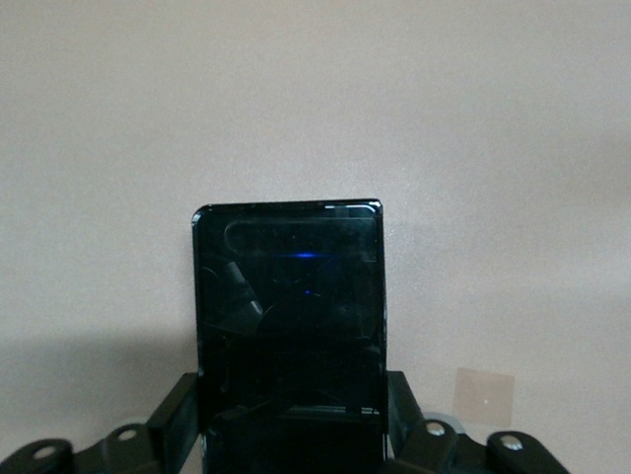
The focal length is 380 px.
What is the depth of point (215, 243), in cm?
14.4
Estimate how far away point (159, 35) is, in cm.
18.2
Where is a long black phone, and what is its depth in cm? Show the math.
Pixel: (290, 285)
Edge pixels: (198, 341), (384, 336)
Span in pixels = sqrt((384 - 198)**2 + (341 - 336)**2) = 186 px
True span ~ 7.0 cm
Depth = focal length * true span / span in pixels = 380 * 7.0 / 186 = 14.3 cm
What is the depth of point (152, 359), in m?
0.163
